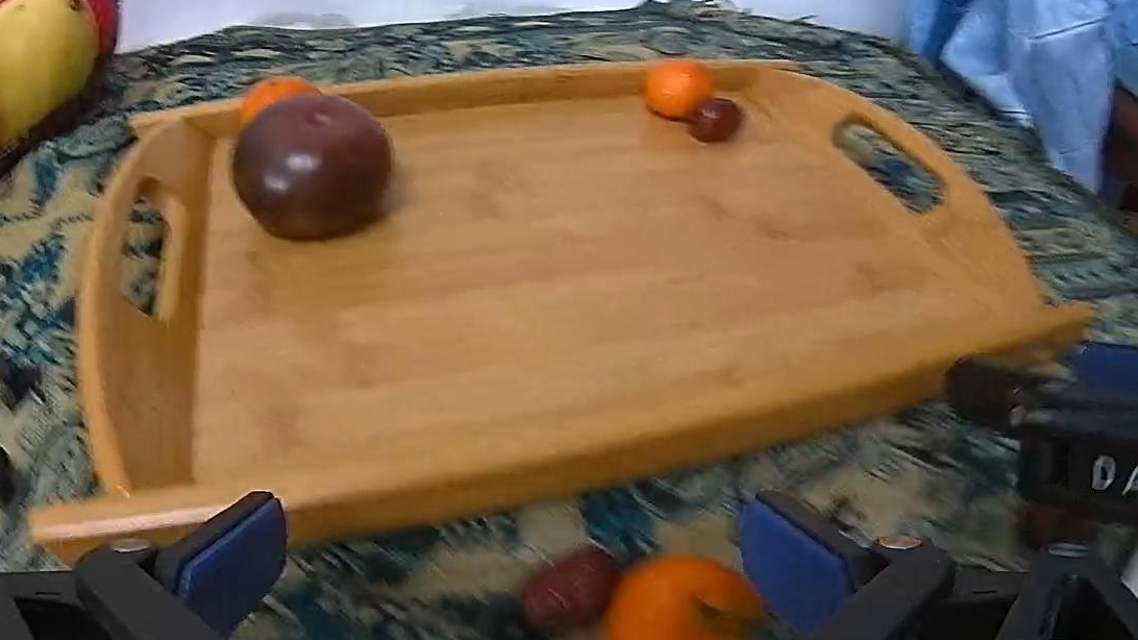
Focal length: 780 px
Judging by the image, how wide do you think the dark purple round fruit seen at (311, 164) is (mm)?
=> 63 mm
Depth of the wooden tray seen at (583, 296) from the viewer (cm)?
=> 28.3 cm
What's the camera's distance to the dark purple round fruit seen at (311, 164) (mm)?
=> 283 mm
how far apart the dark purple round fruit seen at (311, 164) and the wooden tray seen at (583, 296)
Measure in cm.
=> 11.3 cm
